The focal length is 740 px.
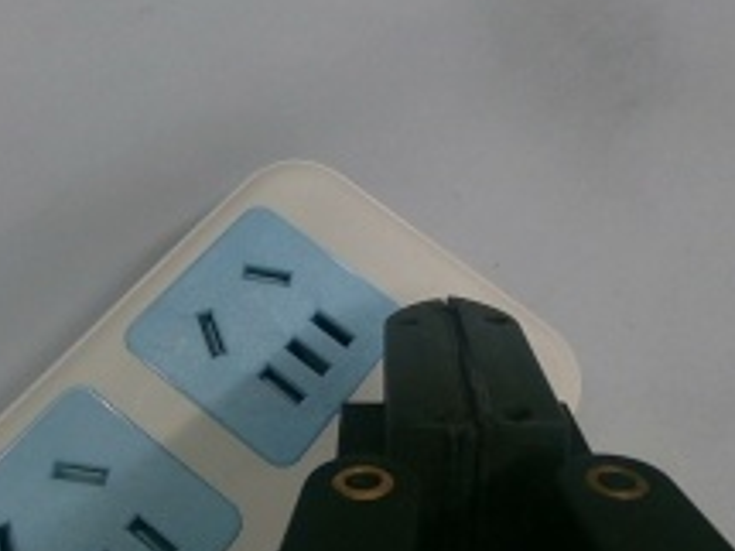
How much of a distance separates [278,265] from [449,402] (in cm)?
5.3

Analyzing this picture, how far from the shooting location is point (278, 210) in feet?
0.430

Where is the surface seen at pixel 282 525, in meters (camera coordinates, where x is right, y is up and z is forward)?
(-0.013, -0.037, 0.108)

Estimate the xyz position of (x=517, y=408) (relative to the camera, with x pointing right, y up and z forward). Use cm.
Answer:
(1.6, -1.5, 8.0)

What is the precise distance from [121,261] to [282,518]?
0.233 ft

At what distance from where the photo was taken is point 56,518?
0.104 meters

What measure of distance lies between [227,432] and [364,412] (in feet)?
0.102

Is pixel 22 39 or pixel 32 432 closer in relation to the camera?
pixel 32 432

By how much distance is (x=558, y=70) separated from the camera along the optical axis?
0.194 metres

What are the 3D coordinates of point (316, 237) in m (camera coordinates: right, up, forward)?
(-0.009, 0.006, 0.129)

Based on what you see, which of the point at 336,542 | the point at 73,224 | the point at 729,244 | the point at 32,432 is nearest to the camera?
the point at 336,542

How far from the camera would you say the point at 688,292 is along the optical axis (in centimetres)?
17.0

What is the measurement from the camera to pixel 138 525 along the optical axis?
105mm

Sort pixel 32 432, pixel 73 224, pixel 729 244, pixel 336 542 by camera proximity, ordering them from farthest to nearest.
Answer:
pixel 729 244, pixel 73 224, pixel 32 432, pixel 336 542

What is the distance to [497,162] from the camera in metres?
0.178

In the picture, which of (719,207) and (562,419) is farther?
(719,207)

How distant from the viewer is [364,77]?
18.4cm

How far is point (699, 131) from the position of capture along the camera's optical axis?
0.191 m

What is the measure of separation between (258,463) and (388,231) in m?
0.047

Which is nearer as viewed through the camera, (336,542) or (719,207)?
(336,542)

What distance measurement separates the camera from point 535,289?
165 millimetres

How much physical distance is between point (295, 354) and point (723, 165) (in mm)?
128

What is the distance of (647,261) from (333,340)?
0.288 feet
